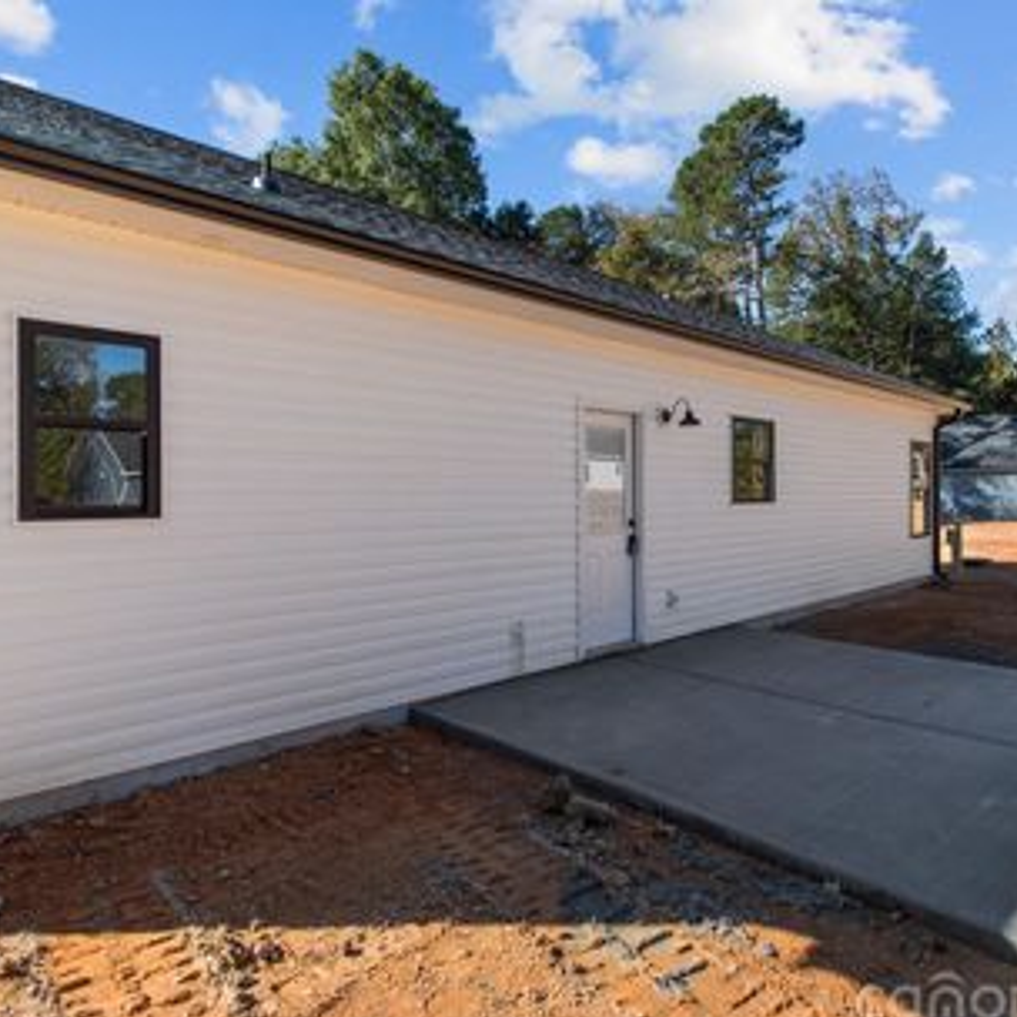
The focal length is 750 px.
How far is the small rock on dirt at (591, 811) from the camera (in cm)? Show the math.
Opposite edges: (566, 805), (617, 821)
Actual size ~ 27.8 cm
Size in the image = sqrt((617 - 566)**2 + (821 - 805)**2) = 53 px
Depth = focal length * actual size / size in the image = 750 * 27.8 / 53 = 393.4 cm
